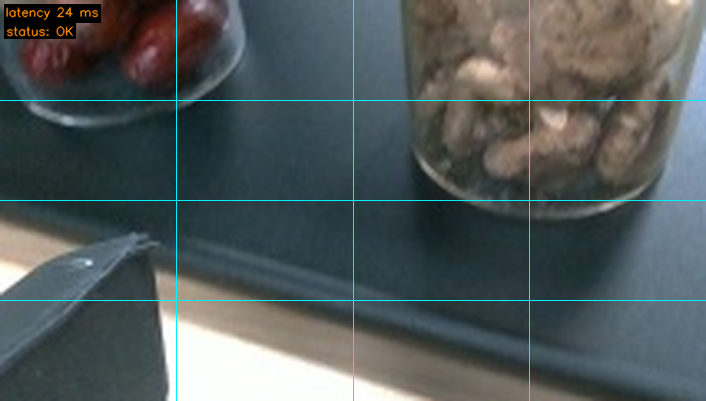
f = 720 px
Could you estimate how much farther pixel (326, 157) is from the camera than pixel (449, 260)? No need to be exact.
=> approximately 3 centimetres
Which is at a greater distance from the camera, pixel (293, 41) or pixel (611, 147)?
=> pixel (293, 41)
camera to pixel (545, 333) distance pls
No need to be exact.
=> approximately 14 centimetres
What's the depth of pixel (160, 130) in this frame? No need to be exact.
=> approximately 19 centimetres
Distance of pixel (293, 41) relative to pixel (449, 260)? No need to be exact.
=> approximately 10 centimetres
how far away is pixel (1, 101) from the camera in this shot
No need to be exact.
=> approximately 21 centimetres
